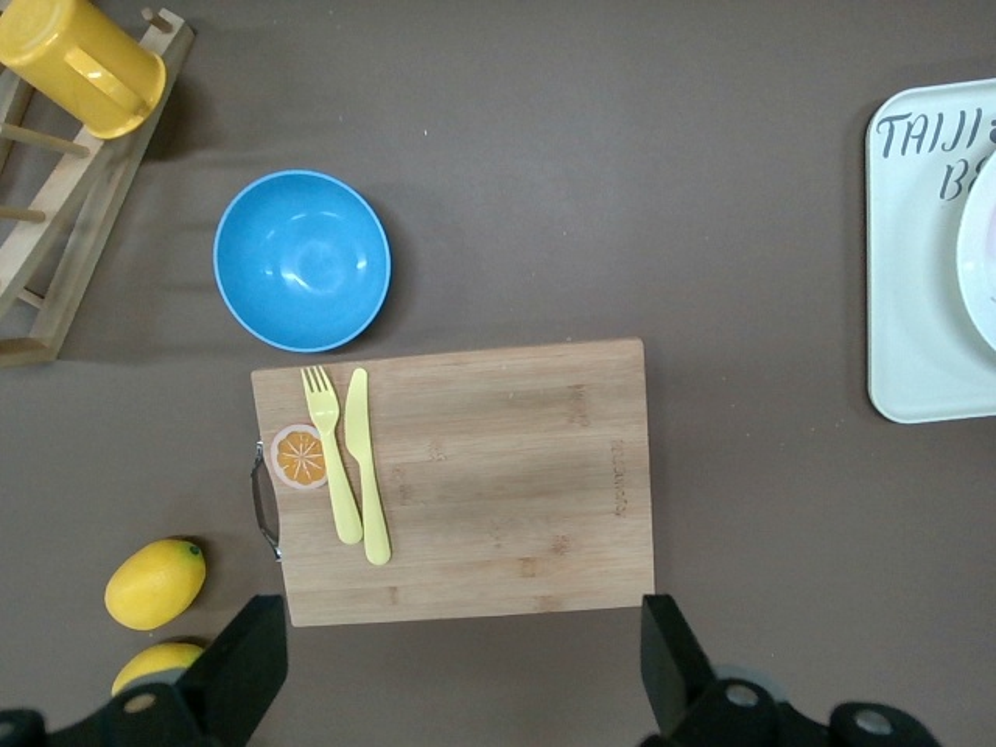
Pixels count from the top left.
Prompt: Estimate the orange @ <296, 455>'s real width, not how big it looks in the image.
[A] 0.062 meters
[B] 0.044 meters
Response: [B]

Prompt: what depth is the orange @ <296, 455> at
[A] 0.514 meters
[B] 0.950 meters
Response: [A]

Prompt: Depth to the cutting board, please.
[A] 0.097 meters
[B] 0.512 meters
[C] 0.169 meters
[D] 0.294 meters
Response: [B]

